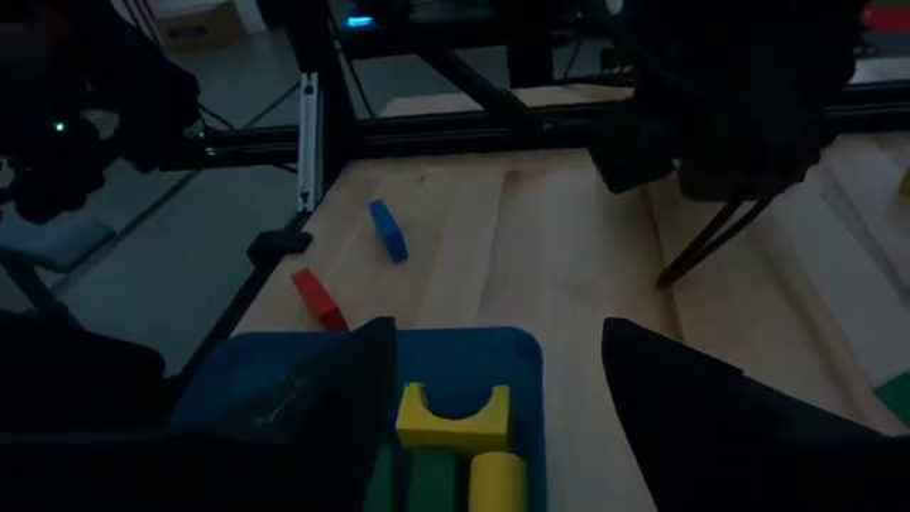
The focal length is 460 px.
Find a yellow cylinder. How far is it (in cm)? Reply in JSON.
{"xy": [496, 485], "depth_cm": 21.3}
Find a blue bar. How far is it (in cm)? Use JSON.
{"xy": [387, 229], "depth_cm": 39.4}
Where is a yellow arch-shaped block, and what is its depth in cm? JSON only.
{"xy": [452, 431], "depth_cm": 23.8}
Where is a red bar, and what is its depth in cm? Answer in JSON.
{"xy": [316, 297], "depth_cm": 33.9}
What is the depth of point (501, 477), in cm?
21.6
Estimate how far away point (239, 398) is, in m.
0.26
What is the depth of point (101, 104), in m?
0.53
